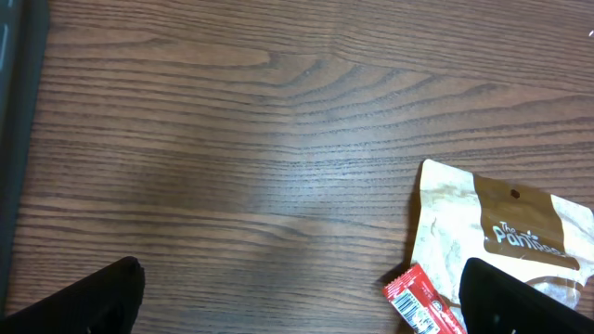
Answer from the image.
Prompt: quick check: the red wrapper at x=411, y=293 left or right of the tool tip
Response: right

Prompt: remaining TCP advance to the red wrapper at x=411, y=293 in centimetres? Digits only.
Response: 8

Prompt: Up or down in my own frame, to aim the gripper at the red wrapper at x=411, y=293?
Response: down

